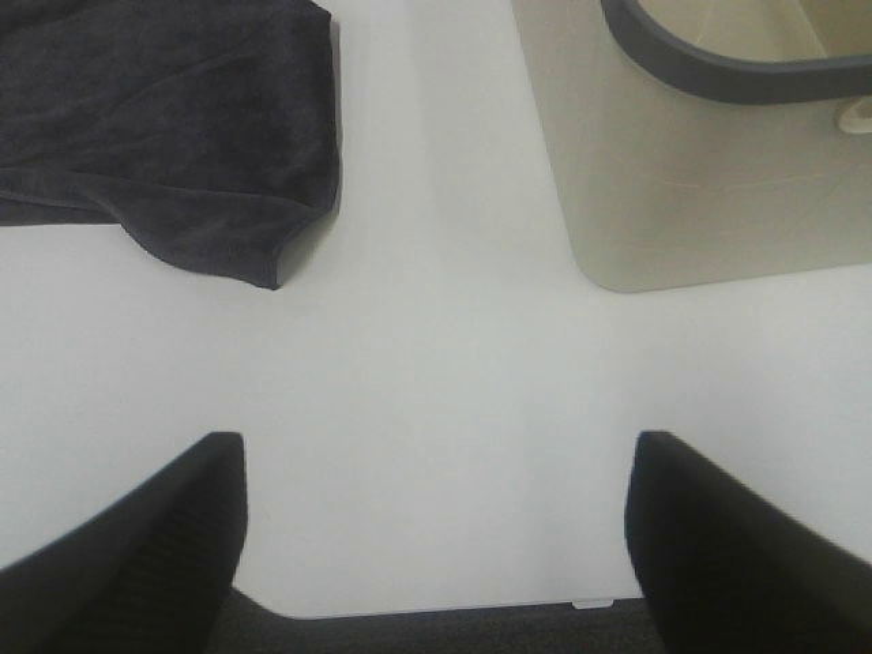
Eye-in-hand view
How far ahead, along the approach direction, is the beige bin at pixel (686, 190) from the gripper fingers, in inches? Number only.

8.0

Find the left/right offset of the beige bin at pixel (686, 190) relative to the tips of the gripper. Give it in inches. Number only. Use signs: + is right.

+4.6

